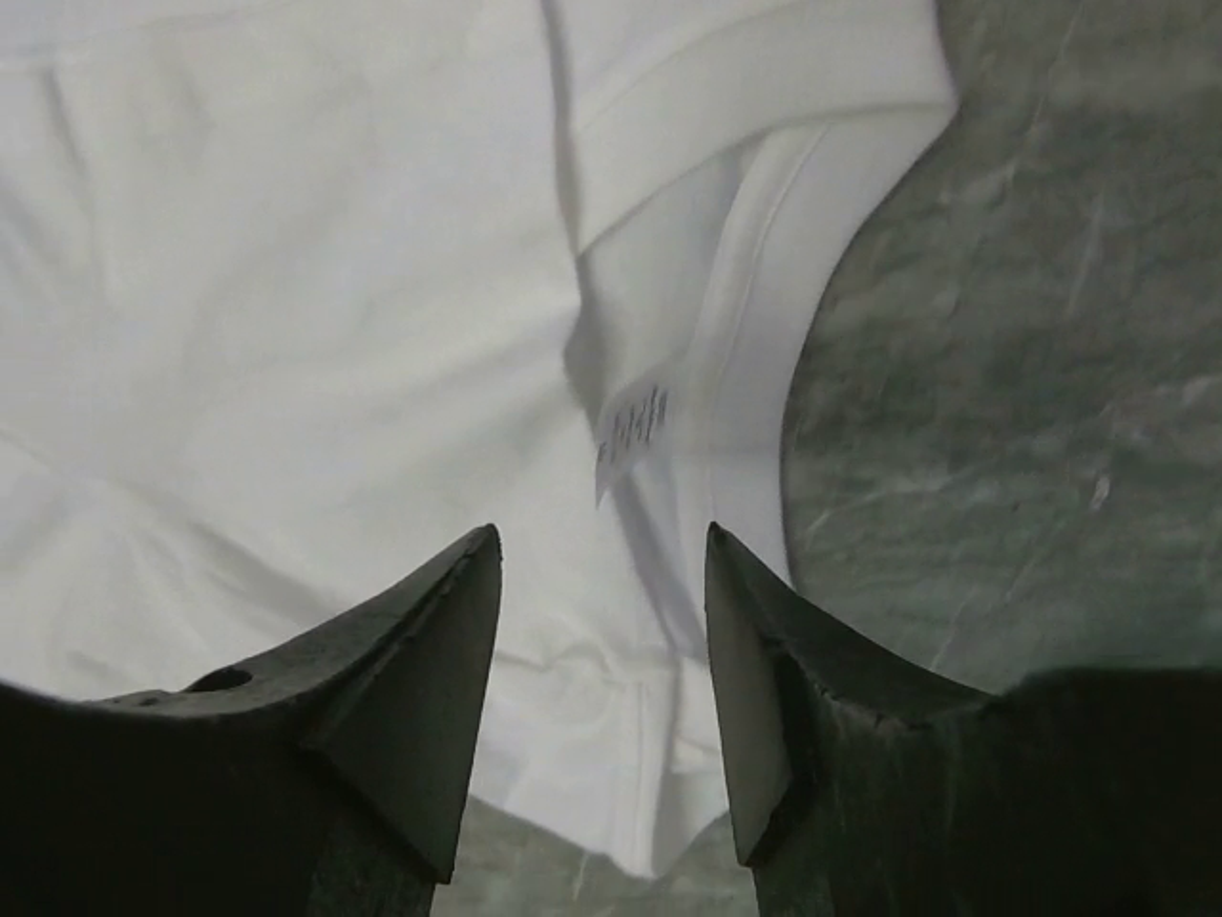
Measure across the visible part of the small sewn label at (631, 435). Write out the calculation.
Physical size ≈ 1.7 cm
Opposite edges: (606, 406), (647, 454)
Size in the image = √((647 − 606)² + (454 − 406)²) = 63 px
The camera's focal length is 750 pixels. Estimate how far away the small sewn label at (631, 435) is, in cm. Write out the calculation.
Distance = focal length × physical size ÷ size in the image = 750 × 1.7 ÷ 63 = 20.2 cm
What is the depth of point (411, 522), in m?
0.216
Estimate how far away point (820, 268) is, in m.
0.179
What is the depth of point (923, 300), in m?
0.179
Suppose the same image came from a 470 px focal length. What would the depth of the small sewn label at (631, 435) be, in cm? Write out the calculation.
Distance = focal length × physical size ÷ size in the image = 470 × 1.7 ÷ 63 = 12.7 cm
